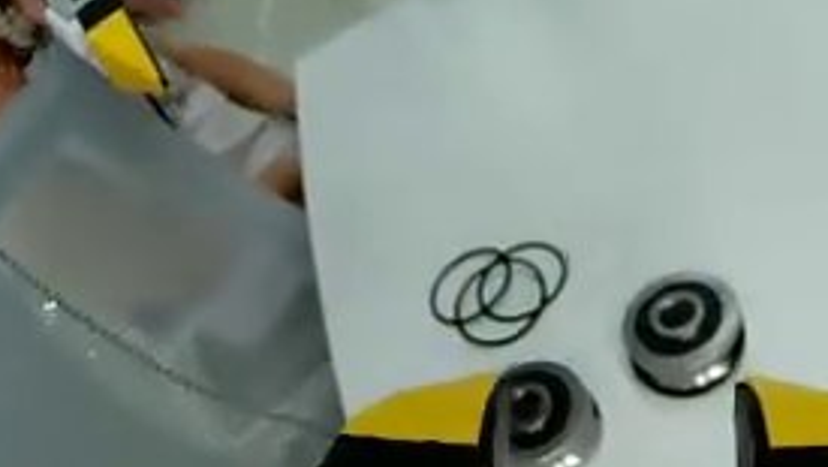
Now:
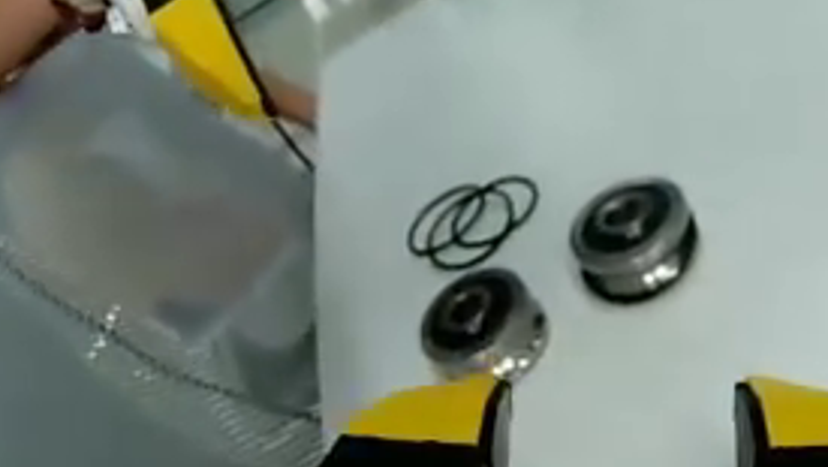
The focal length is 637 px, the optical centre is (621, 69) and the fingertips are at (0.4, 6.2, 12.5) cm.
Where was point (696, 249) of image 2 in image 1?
[744, 343]
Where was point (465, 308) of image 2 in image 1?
[523, 405]
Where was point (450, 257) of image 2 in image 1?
[481, 331]
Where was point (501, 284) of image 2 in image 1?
[557, 382]
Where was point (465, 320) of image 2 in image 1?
[525, 418]
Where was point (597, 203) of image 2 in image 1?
[646, 299]
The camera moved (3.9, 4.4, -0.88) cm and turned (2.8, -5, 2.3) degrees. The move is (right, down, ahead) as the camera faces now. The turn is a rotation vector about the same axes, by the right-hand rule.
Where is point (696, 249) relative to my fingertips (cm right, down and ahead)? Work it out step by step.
Match in image 1: (744, 343)
Lens distortion: too large to triangulate
Depth by eye: about 20.6 cm
Right of the camera: about 2.5 cm
Down from the camera: about 6.0 cm
From the fingertips = (right, down, depth) - fingertips = (2.5, 6.0, 20.6) - (0.4, 6.2, 12.5) = (2.1, -0.2, 8.1) cm
Between the fingers? no
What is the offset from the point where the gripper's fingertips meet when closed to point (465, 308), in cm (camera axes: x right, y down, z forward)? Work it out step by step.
Match in image 1: (523, 405)
Lens distortion: too large to triangulate
Depth by eye: about 19.4 cm
Right of the camera: about -5.1 cm
Down from the camera: about 7.8 cm
From the fingertips = (right, down, depth) - fingertips = (-5.1, 7.8, 19.4) - (0.4, 6.2, 12.5) = (-5.5, 1.6, 6.9) cm
Between the fingers? no
